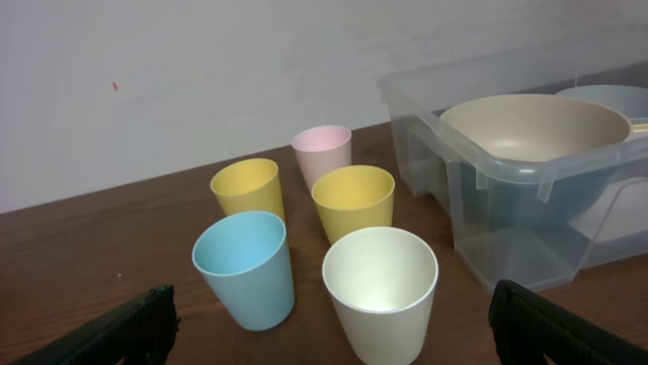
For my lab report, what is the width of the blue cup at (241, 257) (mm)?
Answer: approx. 67mm
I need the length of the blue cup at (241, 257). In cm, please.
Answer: approx. 10.0cm
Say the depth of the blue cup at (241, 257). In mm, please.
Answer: approx. 304mm
